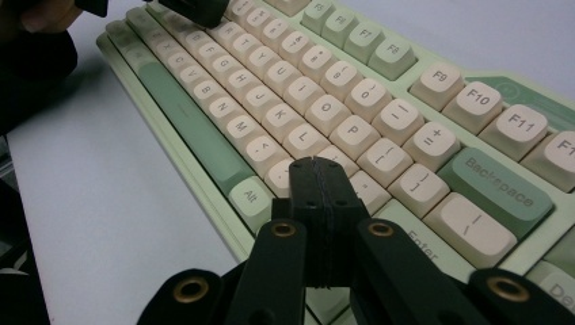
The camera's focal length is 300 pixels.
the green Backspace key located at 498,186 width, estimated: 1.8 centimeters
